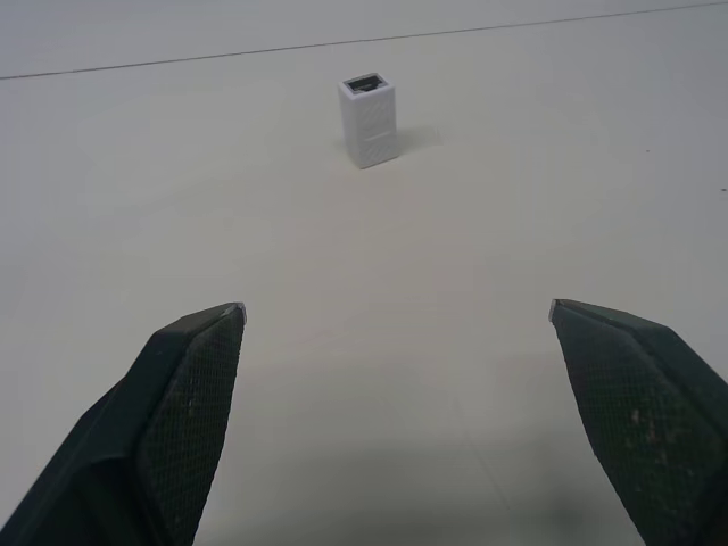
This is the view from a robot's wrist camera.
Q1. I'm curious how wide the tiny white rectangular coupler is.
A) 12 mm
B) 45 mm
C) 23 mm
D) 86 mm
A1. C

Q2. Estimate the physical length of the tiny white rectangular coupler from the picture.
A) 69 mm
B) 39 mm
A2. B

